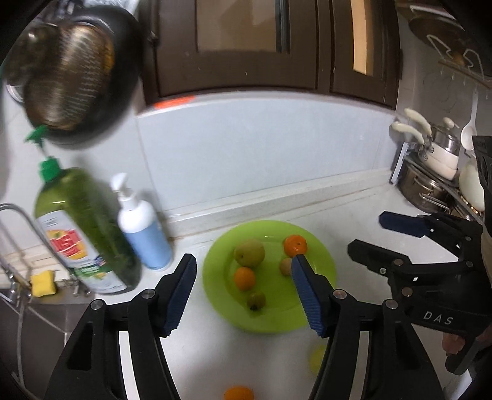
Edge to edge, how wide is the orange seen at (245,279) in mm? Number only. 33
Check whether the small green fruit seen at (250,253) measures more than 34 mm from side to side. yes
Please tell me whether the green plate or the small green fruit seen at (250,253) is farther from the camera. small green fruit
